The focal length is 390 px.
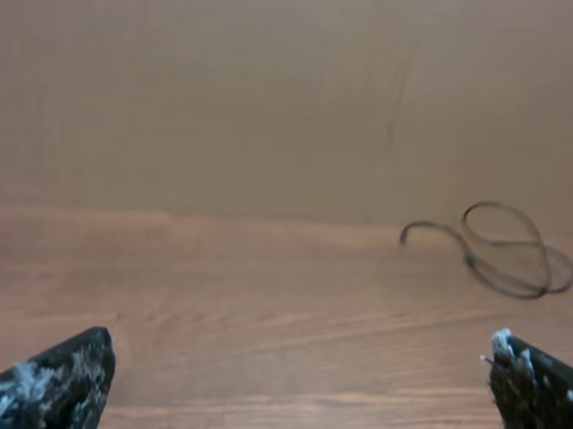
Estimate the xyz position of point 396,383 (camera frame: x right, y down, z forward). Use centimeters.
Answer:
(12.3, 18.8, 42.3)

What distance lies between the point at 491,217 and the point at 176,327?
0.67m

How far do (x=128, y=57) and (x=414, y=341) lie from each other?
21.84 inches

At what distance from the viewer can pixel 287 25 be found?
57.4 centimetres

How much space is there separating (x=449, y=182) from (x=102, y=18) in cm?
63.7

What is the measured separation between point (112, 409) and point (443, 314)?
0.42 metres

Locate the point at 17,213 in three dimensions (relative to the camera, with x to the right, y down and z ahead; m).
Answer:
(-0.412, -0.001, 0.616)

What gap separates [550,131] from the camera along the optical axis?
713 mm

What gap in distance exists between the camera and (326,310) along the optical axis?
1.686 feet

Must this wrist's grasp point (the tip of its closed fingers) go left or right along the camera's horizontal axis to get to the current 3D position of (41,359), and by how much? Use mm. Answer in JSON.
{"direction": "left", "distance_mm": 52}

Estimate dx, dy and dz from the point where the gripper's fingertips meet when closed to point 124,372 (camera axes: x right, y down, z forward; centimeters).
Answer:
(-16.5, 12.3, 29.8)

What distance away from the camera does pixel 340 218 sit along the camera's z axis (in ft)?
2.44

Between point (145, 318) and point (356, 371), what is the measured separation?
0.25 m

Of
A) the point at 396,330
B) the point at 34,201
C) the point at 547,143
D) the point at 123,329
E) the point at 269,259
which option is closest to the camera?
the point at 123,329

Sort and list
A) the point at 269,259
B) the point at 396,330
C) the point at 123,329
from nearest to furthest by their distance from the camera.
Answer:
1. the point at 123,329
2. the point at 396,330
3. the point at 269,259

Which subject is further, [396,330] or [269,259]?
[269,259]

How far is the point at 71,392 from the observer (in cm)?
8.2

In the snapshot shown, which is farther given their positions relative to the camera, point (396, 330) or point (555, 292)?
point (555, 292)

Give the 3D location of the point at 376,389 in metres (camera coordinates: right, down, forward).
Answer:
(0.097, 0.189, 0.412)

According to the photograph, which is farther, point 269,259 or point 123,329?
point 269,259

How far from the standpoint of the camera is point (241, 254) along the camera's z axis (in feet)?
1.97

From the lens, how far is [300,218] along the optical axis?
0.73 meters

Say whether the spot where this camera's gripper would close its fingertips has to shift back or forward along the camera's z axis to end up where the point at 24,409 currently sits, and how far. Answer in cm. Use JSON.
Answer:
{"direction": "back", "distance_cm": 2.6}

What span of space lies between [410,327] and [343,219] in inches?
11.16

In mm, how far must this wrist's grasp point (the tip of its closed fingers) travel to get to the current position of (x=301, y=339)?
386

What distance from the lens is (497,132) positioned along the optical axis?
702 millimetres

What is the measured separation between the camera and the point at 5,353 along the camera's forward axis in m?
0.40
